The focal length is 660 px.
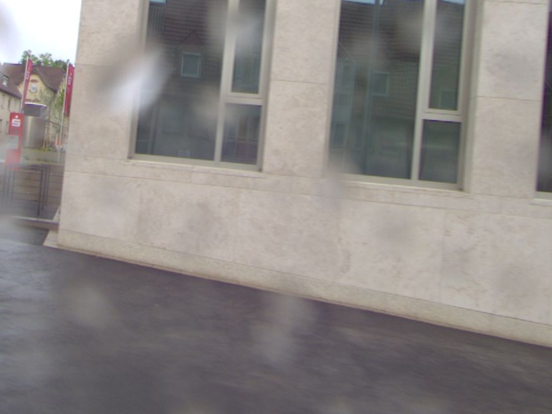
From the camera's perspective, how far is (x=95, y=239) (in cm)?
897

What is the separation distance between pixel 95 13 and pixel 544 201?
6588 millimetres

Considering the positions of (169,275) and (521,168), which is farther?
(521,168)

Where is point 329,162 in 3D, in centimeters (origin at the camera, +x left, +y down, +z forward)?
(-72, -60, 936)

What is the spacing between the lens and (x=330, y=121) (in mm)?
9446

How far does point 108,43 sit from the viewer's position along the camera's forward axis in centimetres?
897

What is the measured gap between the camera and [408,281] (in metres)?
9.18

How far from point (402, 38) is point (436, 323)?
12.3 ft

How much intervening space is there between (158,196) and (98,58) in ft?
6.78

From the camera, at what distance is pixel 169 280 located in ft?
28.5

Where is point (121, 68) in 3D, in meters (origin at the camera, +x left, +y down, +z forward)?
(2.18, -1.88, 8.98)

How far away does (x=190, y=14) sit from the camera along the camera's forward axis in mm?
9252

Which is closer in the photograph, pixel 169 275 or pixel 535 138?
pixel 169 275

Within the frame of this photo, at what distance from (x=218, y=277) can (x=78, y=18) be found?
13.0ft

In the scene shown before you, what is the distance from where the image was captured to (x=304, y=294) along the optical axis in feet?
29.9

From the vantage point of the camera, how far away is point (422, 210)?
9.21 m

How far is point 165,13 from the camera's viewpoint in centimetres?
925

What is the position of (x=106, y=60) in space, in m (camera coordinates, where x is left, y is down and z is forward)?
(2.39, -2.00, 8.95)

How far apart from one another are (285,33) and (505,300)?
14.7 ft

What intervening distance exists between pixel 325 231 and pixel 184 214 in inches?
75.3
